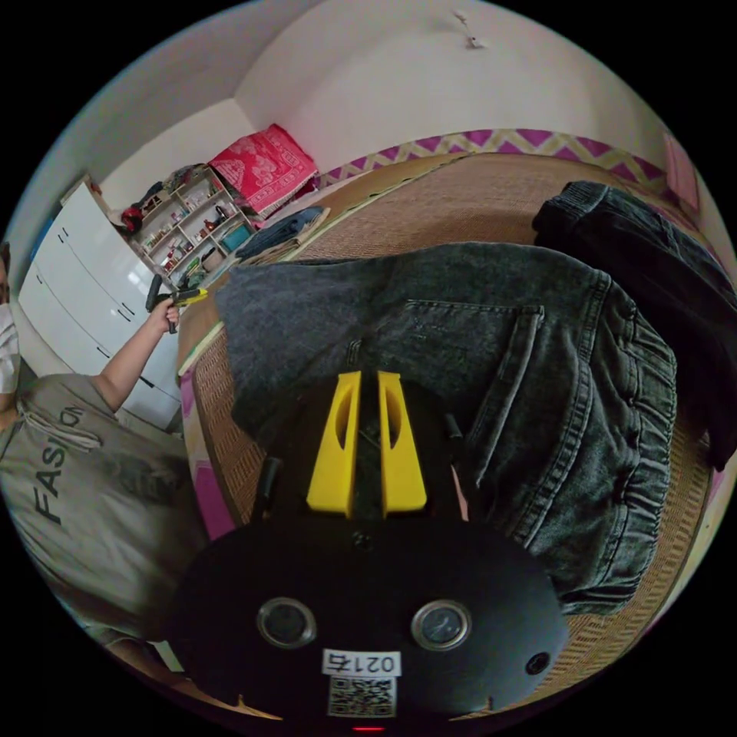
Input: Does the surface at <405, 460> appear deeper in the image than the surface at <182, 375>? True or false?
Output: false
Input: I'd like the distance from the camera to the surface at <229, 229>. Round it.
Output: It's 1.99 meters away.
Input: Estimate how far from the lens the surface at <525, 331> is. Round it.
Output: The surface at <525, 331> sits about 0.14 meters away.
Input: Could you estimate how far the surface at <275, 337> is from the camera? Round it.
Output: Its depth is about 0.35 meters.
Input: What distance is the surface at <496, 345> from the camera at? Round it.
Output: The depth is 0.15 meters.
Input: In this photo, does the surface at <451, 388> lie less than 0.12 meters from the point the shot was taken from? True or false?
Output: false
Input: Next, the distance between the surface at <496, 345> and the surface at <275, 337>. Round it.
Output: It comes to 0.33 meters.
